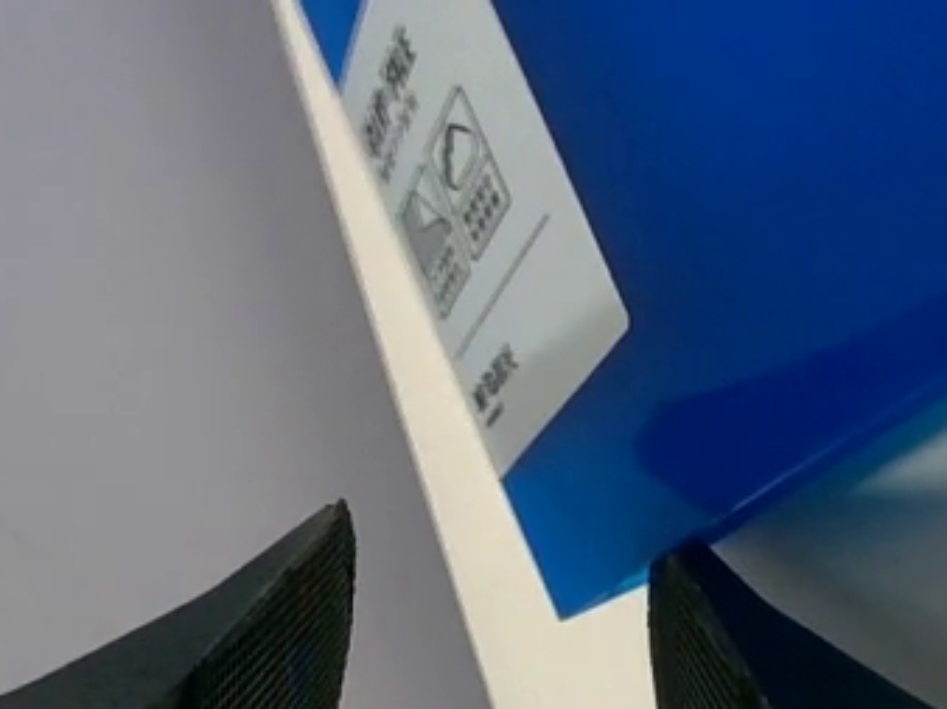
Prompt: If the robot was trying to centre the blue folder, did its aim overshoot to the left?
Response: yes

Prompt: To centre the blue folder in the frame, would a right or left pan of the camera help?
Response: right

